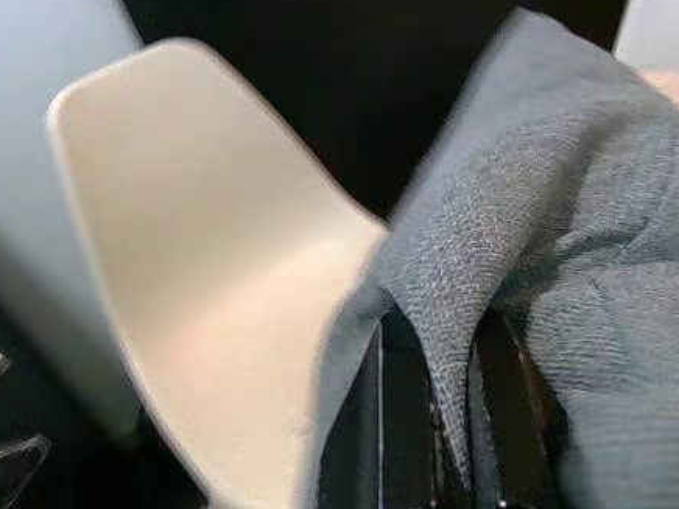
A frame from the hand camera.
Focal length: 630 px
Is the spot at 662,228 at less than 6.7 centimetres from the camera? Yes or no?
No
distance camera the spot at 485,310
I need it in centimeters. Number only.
9
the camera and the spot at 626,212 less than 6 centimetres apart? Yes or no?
No
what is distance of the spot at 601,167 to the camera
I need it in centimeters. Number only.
11
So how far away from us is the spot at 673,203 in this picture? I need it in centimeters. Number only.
11
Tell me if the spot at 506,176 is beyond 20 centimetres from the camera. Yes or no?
No
